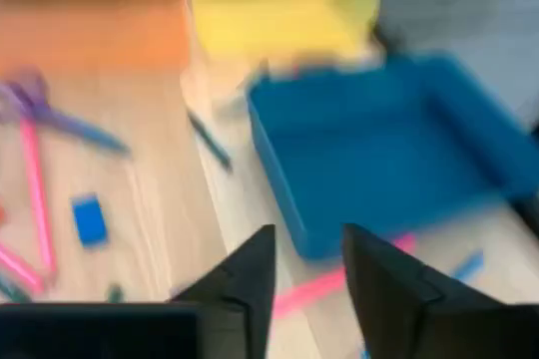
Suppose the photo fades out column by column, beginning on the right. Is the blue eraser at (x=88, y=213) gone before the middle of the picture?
No
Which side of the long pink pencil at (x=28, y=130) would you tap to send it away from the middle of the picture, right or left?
Right
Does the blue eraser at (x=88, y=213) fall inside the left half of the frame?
Yes
